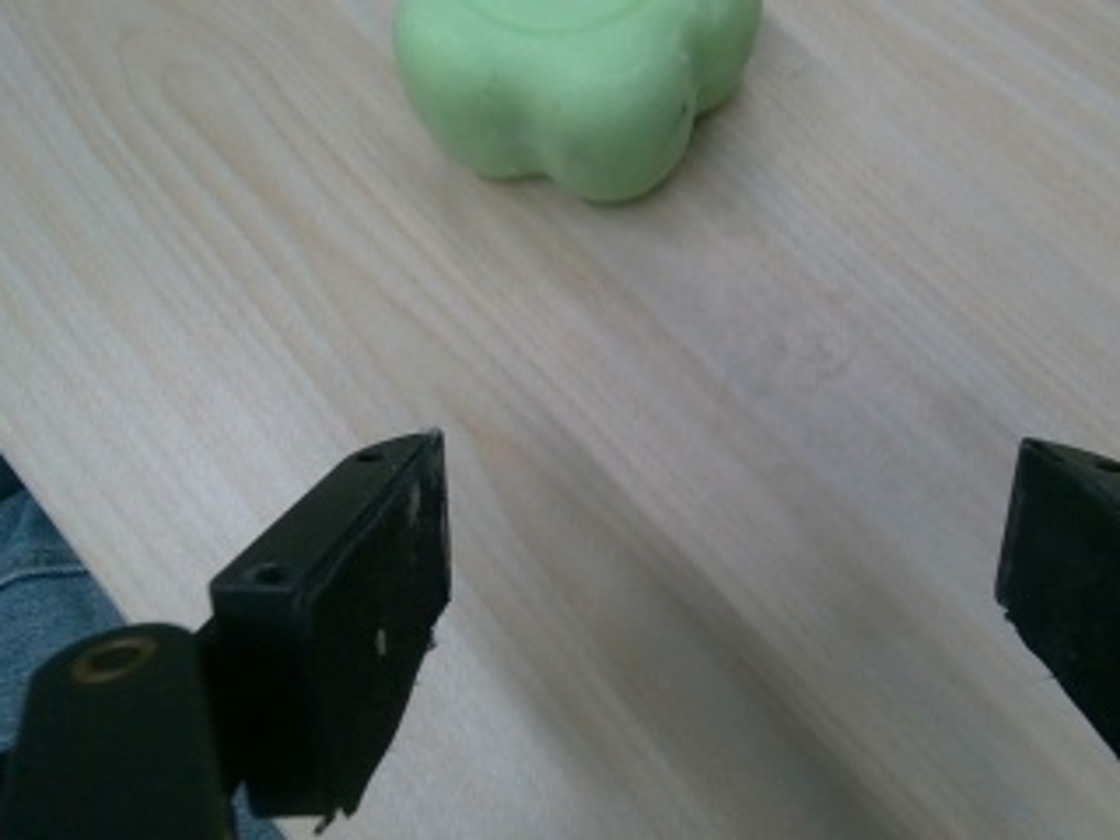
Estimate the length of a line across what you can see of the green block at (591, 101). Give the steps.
Physical size ≈ 5.9 cm
Endpoints: (411, 101), (726, 101)
Size in the image = 726 − 411 = 315 px
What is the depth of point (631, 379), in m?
0.145
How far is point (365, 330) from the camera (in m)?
0.148
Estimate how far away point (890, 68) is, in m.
0.158
